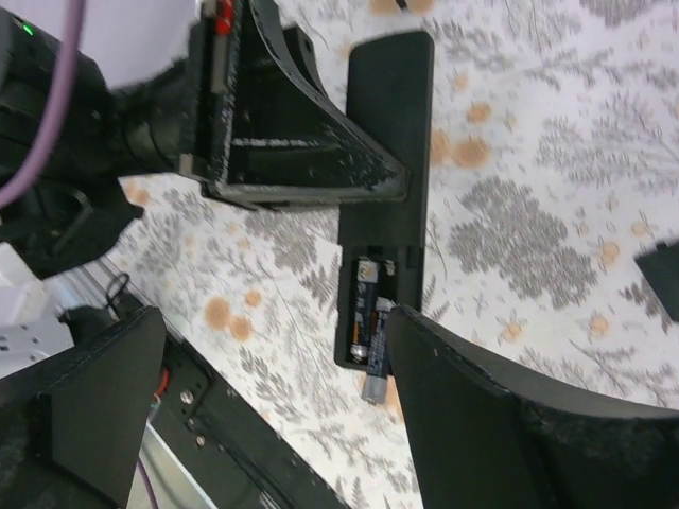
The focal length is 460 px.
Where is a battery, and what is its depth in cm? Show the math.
Location: (367, 267)
Edge pixels: (357, 360), (369, 260)
Span in the image = √((369 - 357)² + (360 - 260)²) = 101 px
Physical span ≈ 4.4 cm
Depth = focal length × physical span / span in the image = 460 × 4.4 / 101 = 20.0 cm
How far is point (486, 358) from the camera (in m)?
0.10
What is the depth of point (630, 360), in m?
0.35
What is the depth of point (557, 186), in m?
0.39
